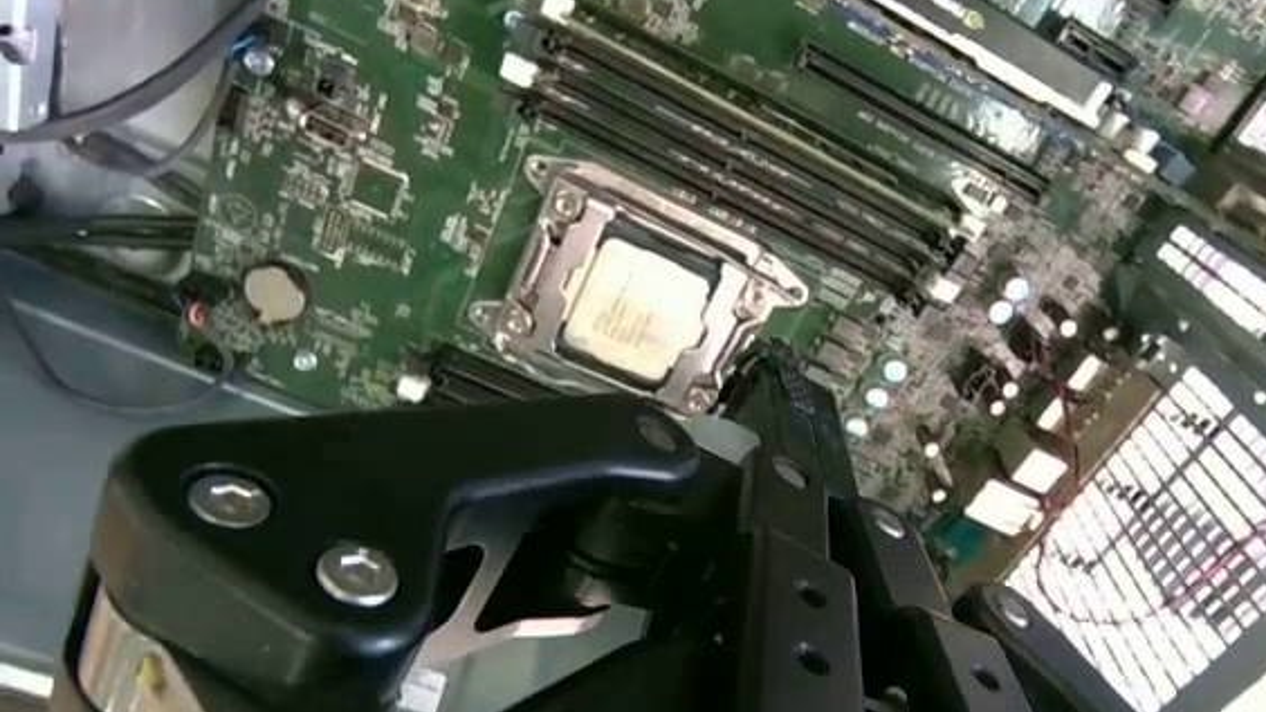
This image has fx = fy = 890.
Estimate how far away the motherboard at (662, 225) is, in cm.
30.0
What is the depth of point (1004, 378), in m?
0.320
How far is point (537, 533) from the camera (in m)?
0.109
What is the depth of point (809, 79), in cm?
27.1
